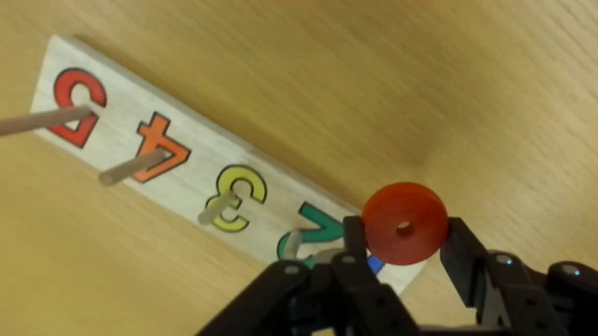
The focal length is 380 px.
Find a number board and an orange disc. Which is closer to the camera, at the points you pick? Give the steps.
Number board: pixel (142, 121), depth ≈ 19.0 cm
Orange disc: pixel (403, 216), depth ≈ 15.2 cm
Depths: 15.2 < 19.0
Closer: orange disc
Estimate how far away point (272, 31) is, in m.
0.18
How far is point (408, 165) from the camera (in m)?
0.20
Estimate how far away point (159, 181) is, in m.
0.20
